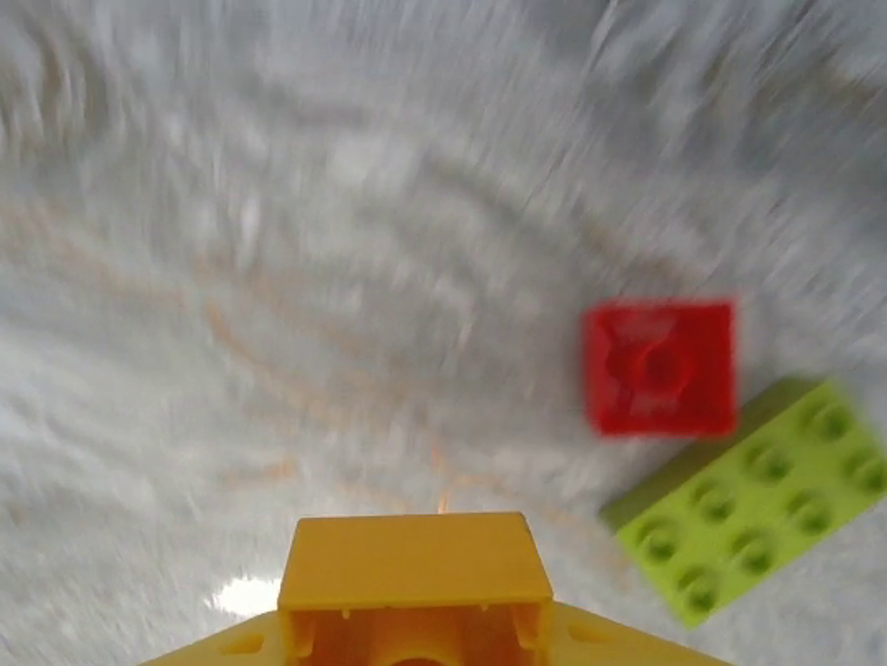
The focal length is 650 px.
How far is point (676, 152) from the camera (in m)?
0.165
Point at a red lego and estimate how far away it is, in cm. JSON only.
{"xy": [660, 358], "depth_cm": 15.1}
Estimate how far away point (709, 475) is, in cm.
15.4
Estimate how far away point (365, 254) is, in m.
0.175
